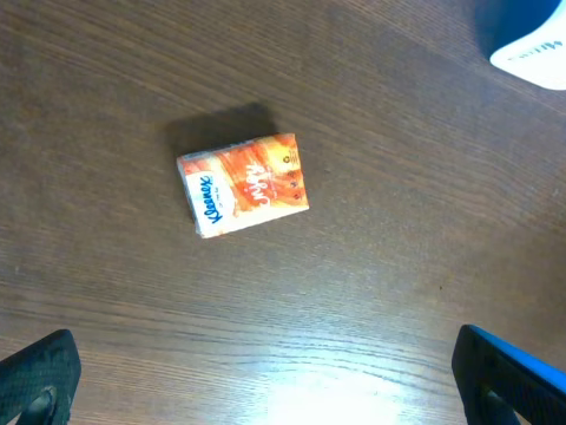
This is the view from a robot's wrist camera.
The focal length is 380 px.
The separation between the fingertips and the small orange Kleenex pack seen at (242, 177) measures 15.6 centimetres.
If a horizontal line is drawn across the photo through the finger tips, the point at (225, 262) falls above it.
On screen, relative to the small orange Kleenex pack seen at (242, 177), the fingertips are lower.
